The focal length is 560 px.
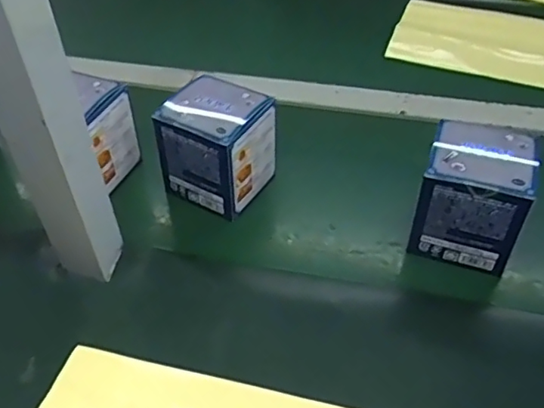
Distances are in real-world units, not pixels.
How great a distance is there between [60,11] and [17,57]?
760 millimetres

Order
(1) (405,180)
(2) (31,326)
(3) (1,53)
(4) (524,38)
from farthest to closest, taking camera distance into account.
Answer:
(4) (524,38), (1) (405,180), (2) (31,326), (3) (1,53)

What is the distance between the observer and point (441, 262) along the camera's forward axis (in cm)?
48.6

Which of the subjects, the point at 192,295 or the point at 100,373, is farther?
the point at 192,295

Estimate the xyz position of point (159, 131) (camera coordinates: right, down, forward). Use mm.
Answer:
(-101, -65, 502)

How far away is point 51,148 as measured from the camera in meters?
0.365

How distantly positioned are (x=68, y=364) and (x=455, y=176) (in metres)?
0.327

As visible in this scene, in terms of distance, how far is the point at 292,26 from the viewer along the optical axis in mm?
910

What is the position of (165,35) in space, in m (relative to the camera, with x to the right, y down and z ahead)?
(-0.191, -0.301, 0.999)

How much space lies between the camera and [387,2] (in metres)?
0.788

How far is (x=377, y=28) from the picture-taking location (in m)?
0.821

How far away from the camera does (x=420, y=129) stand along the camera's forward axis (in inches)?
24.59

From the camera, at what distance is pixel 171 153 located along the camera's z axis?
20.04 inches

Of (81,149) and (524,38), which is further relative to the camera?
(524,38)

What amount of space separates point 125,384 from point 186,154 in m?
0.201

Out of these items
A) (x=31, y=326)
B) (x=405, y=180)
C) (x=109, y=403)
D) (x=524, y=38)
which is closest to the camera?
(x=109, y=403)

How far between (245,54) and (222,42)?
0.045 meters

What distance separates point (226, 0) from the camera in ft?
3.007

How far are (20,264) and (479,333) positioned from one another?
0.386m

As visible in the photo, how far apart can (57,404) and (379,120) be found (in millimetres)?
439

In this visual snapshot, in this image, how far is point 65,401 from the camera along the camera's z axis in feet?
1.302

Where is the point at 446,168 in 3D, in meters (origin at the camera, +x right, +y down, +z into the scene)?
(0.136, -0.027, 0.438)
